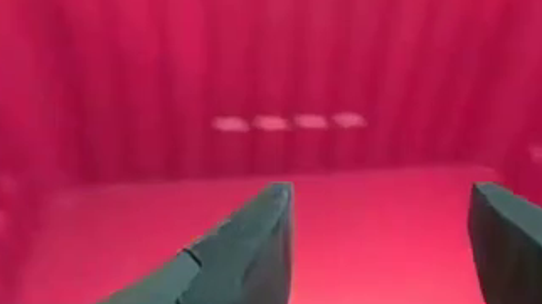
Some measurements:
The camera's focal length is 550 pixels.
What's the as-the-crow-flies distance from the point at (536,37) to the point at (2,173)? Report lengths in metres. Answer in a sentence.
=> My estimate is 0.381 meters.
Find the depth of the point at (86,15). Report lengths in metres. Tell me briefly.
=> 0.352 meters or so.
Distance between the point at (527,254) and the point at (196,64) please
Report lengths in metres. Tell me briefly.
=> Looks like 0.328 meters.
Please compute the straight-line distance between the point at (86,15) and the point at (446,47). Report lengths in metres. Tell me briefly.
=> Roughly 0.254 meters in a straight line.
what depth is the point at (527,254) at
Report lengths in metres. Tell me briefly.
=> Looks like 0.078 meters.
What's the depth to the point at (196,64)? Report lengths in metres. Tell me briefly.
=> Looks like 0.384 meters.
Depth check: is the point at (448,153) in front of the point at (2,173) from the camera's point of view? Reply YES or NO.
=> NO
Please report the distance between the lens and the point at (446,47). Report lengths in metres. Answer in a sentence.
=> It's roughly 0.397 meters from the lens.
